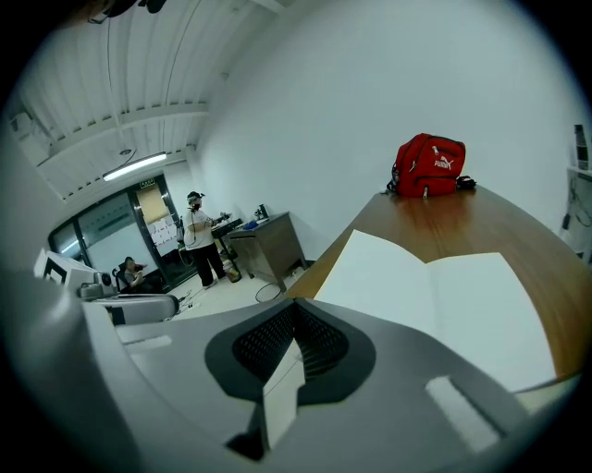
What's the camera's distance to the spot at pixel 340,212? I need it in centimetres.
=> Around 111.2 centimetres.
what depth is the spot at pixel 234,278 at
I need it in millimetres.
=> Estimated at 2008 millimetres.
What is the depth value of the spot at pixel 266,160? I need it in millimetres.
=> Maybe 1360 millimetres.
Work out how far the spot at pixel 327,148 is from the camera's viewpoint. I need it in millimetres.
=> About 935 millimetres.
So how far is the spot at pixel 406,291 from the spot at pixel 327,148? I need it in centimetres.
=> Around 105.3 centimetres, point to point.
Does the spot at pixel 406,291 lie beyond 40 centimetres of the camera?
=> no
